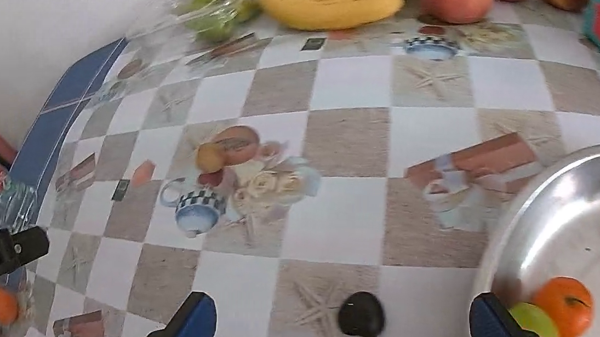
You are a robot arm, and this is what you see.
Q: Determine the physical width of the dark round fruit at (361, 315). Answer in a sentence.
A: It's about 2.5 centimeters across.
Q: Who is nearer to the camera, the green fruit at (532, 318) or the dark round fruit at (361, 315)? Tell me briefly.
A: The green fruit.
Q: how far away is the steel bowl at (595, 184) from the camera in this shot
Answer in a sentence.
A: Its depth is about 17.2 centimeters.
